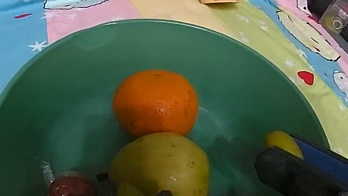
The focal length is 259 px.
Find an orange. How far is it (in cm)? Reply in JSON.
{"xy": [155, 103], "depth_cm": 17.9}
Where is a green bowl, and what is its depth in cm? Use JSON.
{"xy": [20, 94], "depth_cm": 14.4}
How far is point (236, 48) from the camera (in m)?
0.182
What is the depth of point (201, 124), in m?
0.220
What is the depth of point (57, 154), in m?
0.188
